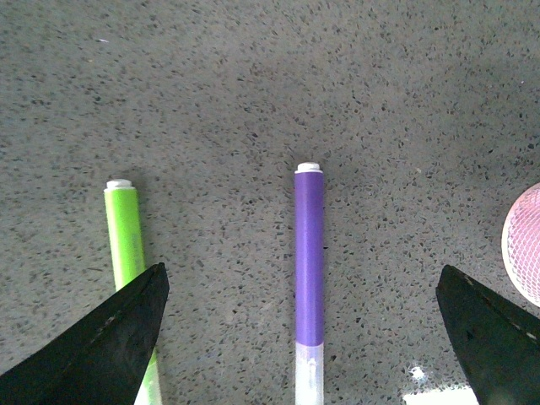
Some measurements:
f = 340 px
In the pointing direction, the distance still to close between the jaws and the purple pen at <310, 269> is 62 mm.
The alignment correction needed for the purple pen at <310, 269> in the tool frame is 13 mm right and 49 mm down.
